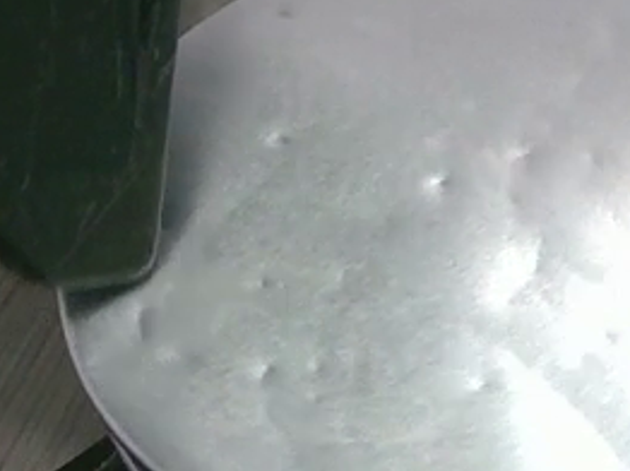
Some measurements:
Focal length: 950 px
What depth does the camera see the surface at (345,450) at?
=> About 0.08m.
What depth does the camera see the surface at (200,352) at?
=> About 0.09m.
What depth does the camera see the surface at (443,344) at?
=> About 0.09m.
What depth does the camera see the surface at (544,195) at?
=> About 0.10m.
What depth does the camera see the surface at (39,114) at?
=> About 0.09m.
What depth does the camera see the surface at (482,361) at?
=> About 0.09m.
